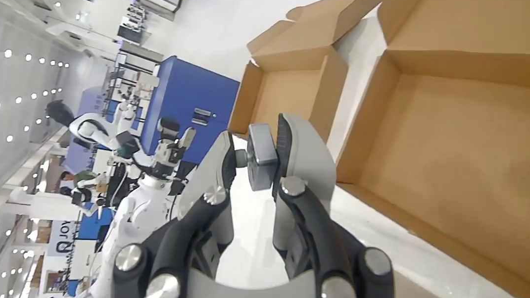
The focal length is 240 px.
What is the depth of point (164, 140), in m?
0.616
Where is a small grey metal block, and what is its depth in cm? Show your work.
Pixel: (262, 158)
Edge pixels: (259, 123), (265, 189)
Size in the image = √((265 - 259)² + (189 - 123)²) = 66 px
Actual size ≈ 3.5 cm
Distance = focal length × actual size / size in the image = 240 × 3.5 / 66 = 12.7 cm
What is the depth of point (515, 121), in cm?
26.4
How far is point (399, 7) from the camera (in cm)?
34.5
